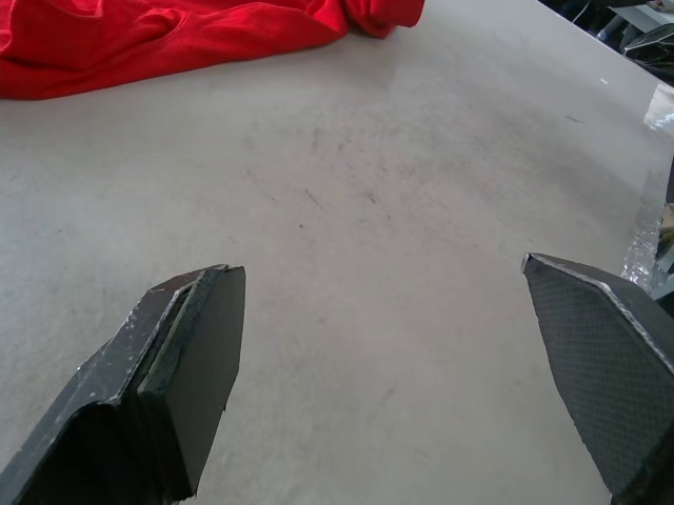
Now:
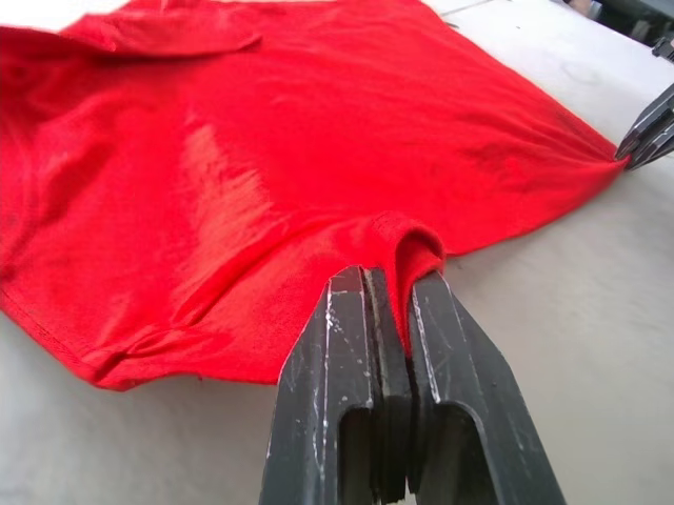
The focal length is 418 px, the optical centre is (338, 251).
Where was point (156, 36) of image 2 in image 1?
out of view
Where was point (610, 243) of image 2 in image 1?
[512, 190]
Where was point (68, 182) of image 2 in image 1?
out of view
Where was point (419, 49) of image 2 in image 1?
out of view
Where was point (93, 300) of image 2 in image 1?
out of view
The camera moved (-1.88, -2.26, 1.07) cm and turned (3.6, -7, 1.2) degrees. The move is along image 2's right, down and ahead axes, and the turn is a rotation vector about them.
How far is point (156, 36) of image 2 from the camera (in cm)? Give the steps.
Same point in image 1: out of view, so can't triangulate
Depth ≈ 27.0 cm
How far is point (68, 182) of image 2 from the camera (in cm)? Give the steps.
Same point in image 1: out of view, so can't triangulate
Depth ≈ 18.6 cm
